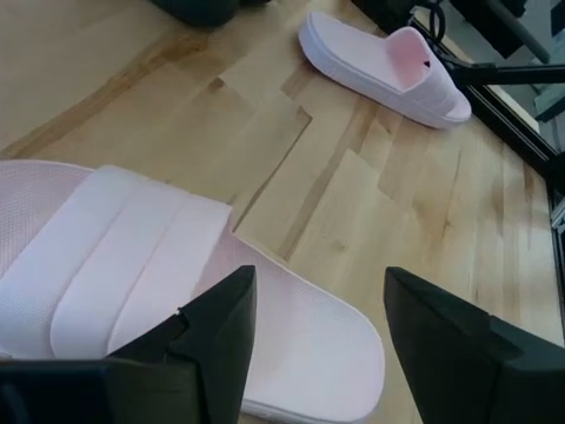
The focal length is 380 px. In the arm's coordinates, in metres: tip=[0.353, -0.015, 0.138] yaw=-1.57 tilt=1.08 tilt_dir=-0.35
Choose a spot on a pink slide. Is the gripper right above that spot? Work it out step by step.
Pink slide: pixel (120, 271)
Where the gripper would land: (170, 376)
Error right in the picture ≈ -0.044 m
Error up in the picture ≈ 0.025 m
Picture right, in the arm's axes = (cos(yaw), sin(yaw)) = (cos(-1.57), sin(-1.57)) = (0.001, -1.000)
Picture up, in the arm's axes = (-sin(yaw), cos(yaw)) = (1.000, 0.001)
Move = error right * picture right + error up * picture up = -0.044 * (0.001, -1.000) + 0.025 * (1.000, 0.001) = (0.025, 0.044) m
Goal = tip + move = (0.353, -0.015) + (0.025, 0.044) = (0.378, 0.029) m
Distance to move = sqrt(0.025^2 + 0.044^2) = 0.051 m
Lined up (within 0.02 m)? 0.051 >= 0.02, so no
